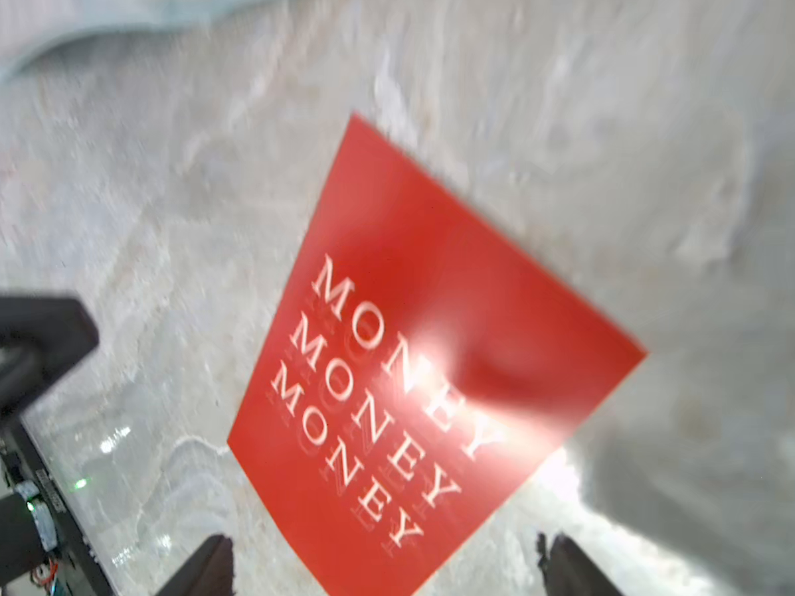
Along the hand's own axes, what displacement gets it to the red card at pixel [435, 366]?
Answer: Right by 1.0 cm, up by 1.7 cm and forward by 4.3 cm.
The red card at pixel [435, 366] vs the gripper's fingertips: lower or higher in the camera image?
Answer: Higher.
